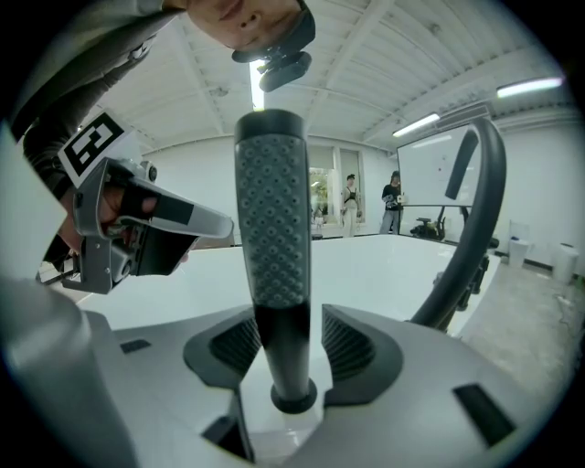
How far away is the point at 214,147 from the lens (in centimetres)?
256.6

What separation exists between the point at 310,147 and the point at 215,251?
3.500 meters

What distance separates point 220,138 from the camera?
2.560 metres

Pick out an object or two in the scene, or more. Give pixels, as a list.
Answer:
- pipe [466,229]

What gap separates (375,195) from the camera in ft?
11.691

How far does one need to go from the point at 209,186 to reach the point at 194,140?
1.151 meters

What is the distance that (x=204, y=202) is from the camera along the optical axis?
8.960ft

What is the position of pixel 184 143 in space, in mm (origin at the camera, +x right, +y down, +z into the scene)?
(-2556, -2123, 2351)

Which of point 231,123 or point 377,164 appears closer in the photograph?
point 231,123

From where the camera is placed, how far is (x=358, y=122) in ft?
7.981

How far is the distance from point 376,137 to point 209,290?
14.670 ft

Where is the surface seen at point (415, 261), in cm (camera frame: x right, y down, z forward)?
(69.3, 15.4, 62.5)

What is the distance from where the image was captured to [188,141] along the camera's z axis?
7.497ft

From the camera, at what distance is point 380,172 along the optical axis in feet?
11.453

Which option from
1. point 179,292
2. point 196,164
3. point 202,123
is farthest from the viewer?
point 196,164

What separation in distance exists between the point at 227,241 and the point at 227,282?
217.2 centimetres

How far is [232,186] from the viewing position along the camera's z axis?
285.0cm

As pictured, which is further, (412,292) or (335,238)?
(335,238)
